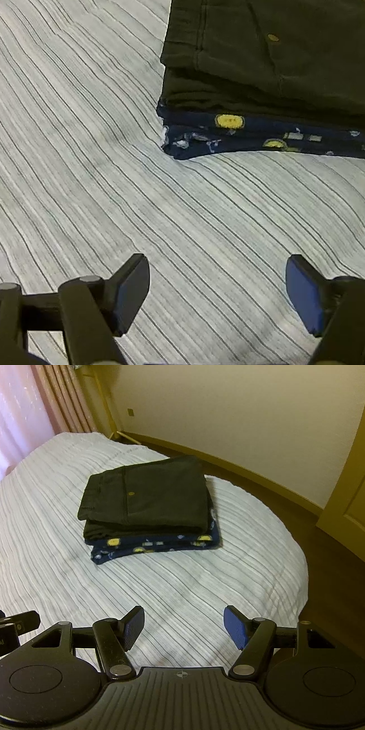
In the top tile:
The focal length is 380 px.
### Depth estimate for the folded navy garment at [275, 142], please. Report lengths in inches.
Approx. 17.5 in

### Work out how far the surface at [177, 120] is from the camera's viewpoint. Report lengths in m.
Approx. 0.432 m

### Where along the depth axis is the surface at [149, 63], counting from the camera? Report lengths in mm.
Approx. 564 mm

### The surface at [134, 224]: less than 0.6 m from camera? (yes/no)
Yes

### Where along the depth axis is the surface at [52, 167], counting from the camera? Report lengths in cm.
Approx. 49.2 cm

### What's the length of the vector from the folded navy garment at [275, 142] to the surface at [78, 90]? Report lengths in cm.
Approx. 29.6 cm

